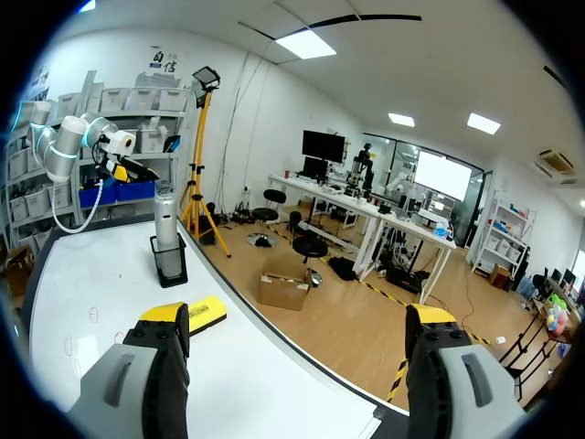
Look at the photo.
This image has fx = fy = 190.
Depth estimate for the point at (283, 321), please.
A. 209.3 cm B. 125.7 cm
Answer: B. 125.7 cm
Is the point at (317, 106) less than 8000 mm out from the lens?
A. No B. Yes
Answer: B. Yes
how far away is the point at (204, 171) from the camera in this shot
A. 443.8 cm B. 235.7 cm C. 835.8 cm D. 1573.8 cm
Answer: B. 235.7 cm
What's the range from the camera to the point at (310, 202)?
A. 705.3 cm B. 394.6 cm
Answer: B. 394.6 cm
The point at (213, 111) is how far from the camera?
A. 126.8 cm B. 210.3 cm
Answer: B. 210.3 cm
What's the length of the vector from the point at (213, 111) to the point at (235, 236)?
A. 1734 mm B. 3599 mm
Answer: A. 1734 mm
